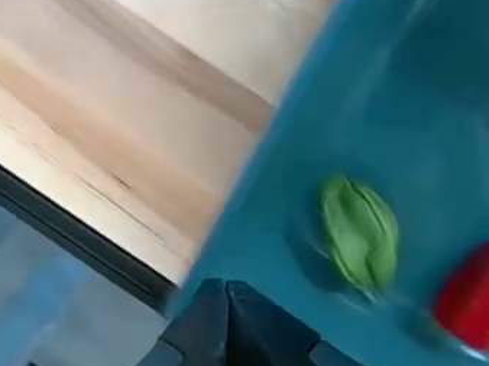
Input: What's the green pepper at pixel column 359, row 220's width? Report lengths in mm. No need to be exact. Digits only.
Output: 23
Input: How long is the green pepper at pixel column 359, row 220 at its longest point? Report lengths in mm. No need to be exact. Digits only.
Output: 40
